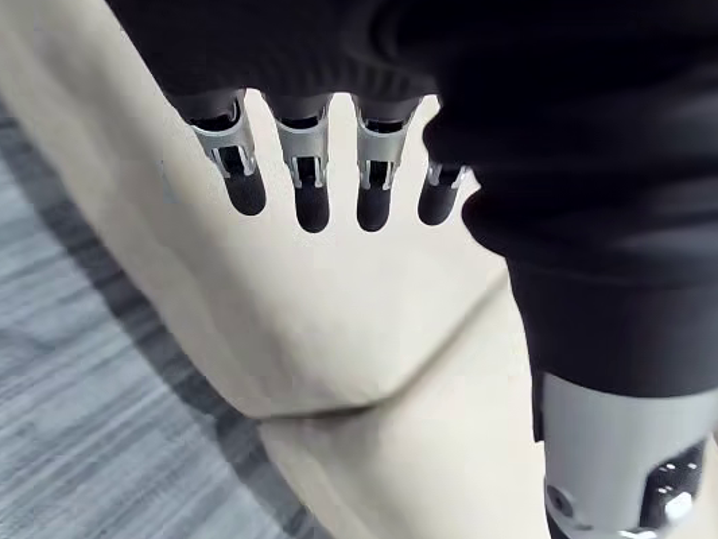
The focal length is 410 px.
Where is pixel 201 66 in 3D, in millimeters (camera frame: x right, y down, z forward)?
(-30, -39, 82)

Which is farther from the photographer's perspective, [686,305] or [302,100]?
[302,100]

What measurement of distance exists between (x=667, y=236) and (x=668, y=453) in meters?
0.04

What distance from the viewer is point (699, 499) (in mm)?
492

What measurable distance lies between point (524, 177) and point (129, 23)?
6.9cm

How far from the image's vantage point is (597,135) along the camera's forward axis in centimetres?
4.8

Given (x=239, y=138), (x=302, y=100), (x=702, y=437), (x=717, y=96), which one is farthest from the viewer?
(x=239, y=138)

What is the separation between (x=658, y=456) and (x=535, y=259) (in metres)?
0.04

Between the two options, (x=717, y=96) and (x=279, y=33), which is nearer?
(x=717, y=96)

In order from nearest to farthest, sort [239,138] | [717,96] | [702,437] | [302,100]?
[717,96] → [702,437] → [302,100] → [239,138]

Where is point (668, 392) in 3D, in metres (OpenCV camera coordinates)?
(0.046, 0.018, 0.057)

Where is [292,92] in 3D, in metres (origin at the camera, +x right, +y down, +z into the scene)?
(-0.013, -0.037, 0.087)

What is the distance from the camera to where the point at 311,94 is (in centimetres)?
8.9

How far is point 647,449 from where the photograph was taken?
0.06 metres

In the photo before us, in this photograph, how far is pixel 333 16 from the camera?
0.06 m

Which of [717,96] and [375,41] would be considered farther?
[375,41]

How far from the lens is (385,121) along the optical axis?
14.4cm

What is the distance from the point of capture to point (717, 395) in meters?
0.06

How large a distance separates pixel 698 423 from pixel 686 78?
0.171 ft

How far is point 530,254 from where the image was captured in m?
0.06

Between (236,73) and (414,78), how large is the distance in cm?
3.6

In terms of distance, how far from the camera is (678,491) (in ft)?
0.22

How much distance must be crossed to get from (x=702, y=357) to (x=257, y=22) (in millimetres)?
85
